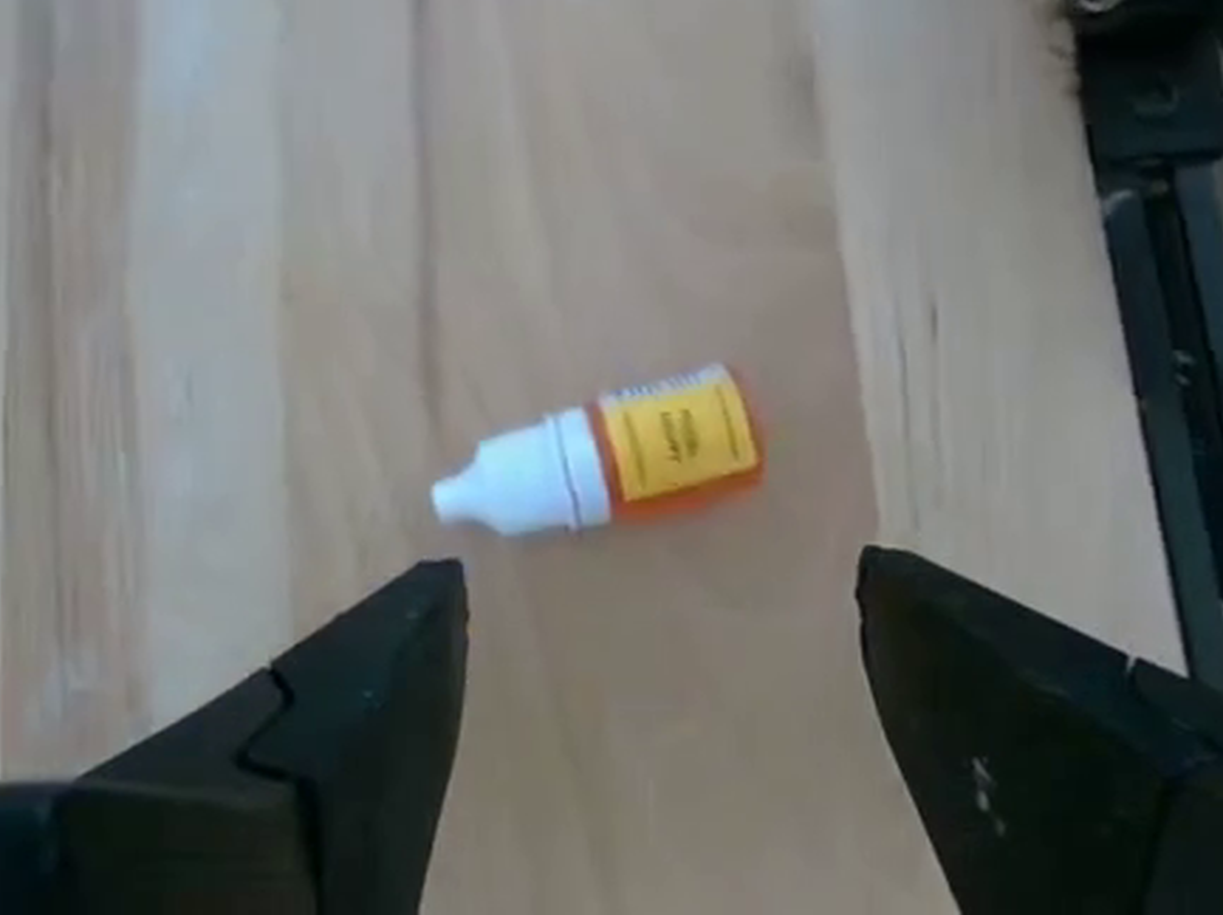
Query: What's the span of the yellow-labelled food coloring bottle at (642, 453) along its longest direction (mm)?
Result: 50 mm
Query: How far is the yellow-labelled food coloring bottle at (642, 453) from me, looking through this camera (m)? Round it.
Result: 0.13 m
